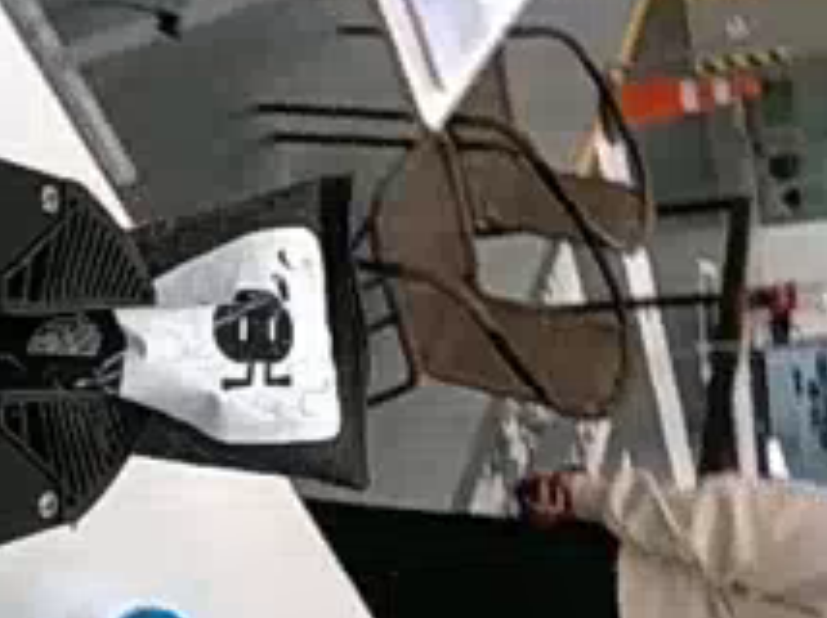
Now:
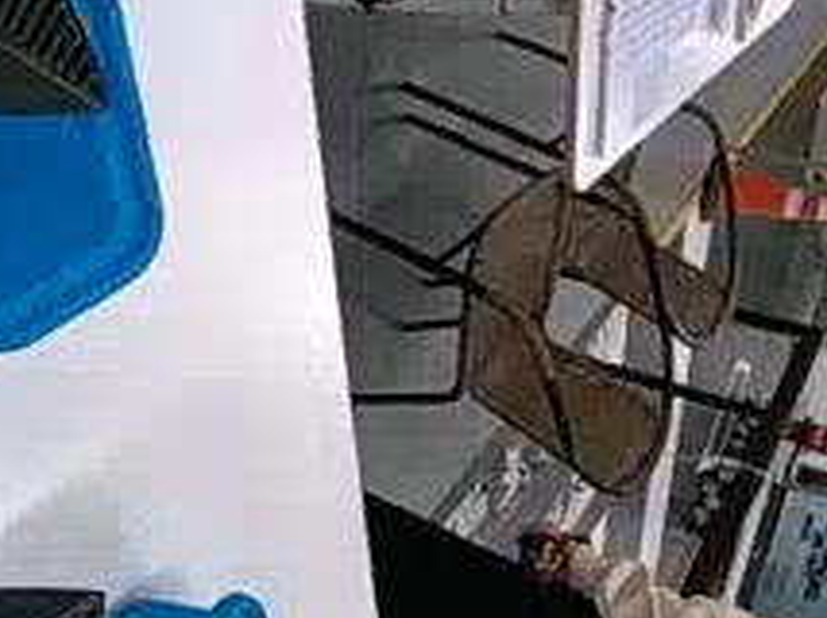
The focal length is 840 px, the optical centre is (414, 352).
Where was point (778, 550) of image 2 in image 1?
[779, 414]
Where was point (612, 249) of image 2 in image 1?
[522, 192]
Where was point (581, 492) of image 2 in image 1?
[594, 439]
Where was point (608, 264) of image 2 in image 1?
[523, 207]
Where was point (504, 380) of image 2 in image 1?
[457, 349]
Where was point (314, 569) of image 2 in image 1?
[265, 575]
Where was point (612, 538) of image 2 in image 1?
[643, 474]
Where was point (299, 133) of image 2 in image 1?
[46, 129]
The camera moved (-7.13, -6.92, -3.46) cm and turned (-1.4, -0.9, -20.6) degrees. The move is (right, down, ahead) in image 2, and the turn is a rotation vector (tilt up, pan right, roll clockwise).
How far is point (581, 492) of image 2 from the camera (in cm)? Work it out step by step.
Match in image 1: (594, 439)
Lens distortion: small
With the camera's turn undone = (594, 439) rotated by (1.4, 0.9, 20.6) degrees = (568, 479)
Parallax in x = 568 - 581 = -13 px
Pixels from centre = 568 - 414 = 154 px
Depth = (focal length × move right - pixels from centre × move ahead) / parallax = (840 × (-7.13) - 154 × (-3.46)) / (-13) = (-5989.2 - (-532.84)) / (-13) = -5456.36 / (-13) = 419.7 cm
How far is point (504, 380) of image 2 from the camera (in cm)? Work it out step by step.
Match in image 1: (457, 349)
Lens distortion: small
With the camera's turn undone = (457, 349) rotated by (1.4, 0.9, 20.6) degrees = (472, 347)
Parallax in y = 347 - 380 = -33 px
Pixels from centre = 347 - 352 = -5 px
Depth = (focal length × move down - pixels from centre × move ahead) / parallax = (840 × (-6.92) - (-5) × (-3.46)) / (-33) = (-5812.8 - 17.3) / (-33) = -5830.1 / (-33) = 176.7 cm
